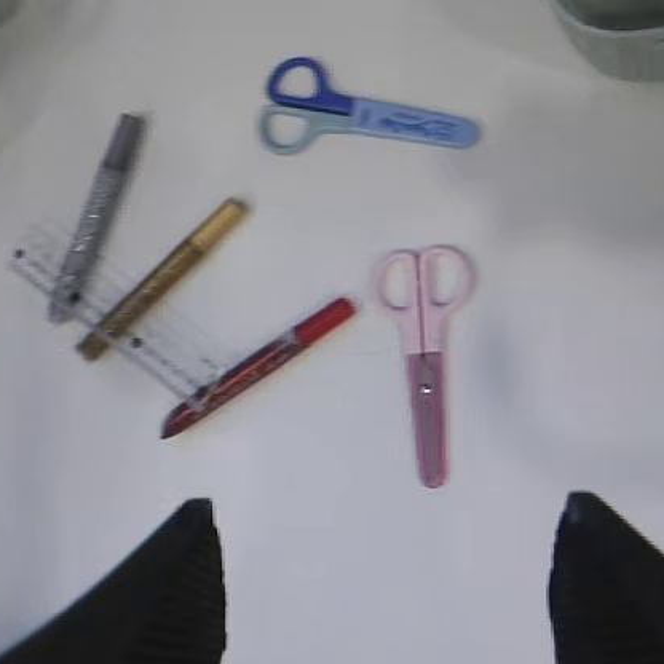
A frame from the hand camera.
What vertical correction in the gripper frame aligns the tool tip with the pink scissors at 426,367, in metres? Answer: down: 0.100
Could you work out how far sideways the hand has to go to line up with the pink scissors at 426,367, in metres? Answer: right: 0.028
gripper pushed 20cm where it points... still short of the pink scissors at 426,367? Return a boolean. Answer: True
